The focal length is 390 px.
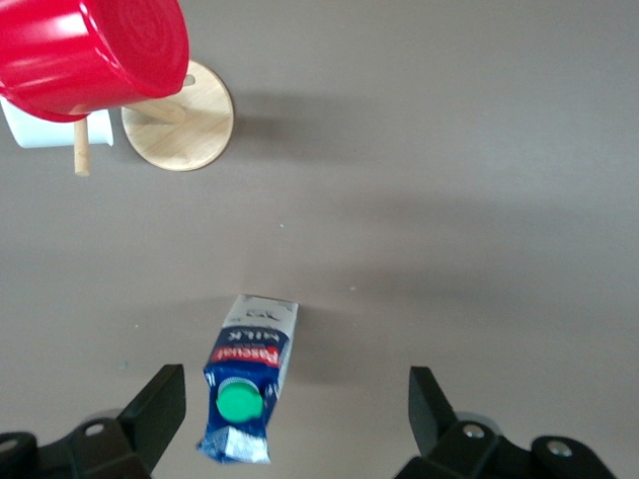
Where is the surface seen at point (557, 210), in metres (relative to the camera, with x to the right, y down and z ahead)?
(0.296, -0.037, 0.485)

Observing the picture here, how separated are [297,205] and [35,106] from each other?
12.27 inches

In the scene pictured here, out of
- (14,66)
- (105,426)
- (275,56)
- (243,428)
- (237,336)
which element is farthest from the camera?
(275,56)

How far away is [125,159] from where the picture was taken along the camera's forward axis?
464mm

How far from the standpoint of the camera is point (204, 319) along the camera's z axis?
49.9 centimetres

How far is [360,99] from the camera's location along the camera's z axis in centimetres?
45.8

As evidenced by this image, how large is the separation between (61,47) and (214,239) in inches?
13.07

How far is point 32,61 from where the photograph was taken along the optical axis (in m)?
0.164

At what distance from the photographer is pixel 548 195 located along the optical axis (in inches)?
18.96

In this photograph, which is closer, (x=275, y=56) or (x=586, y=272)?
(x=275, y=56)

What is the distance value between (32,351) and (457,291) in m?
0.551

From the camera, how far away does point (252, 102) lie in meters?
0.456

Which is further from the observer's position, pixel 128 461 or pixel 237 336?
pixel 237 336

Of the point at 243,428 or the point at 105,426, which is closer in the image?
the point at 105,426

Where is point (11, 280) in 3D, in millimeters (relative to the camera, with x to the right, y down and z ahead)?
(-383, 50, 485)

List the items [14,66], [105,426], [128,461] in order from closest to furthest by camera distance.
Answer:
[128,461], [105,426], [14,66]

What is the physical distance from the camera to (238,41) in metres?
0.444

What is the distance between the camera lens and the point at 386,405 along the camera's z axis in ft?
1.722

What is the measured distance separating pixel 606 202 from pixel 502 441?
49.8cm

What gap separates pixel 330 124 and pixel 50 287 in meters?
0.402

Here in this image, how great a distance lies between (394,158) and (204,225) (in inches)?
9.61

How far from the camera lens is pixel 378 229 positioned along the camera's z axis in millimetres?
484

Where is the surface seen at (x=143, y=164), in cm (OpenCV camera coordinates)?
(-21.0, -8.9, 46.6)
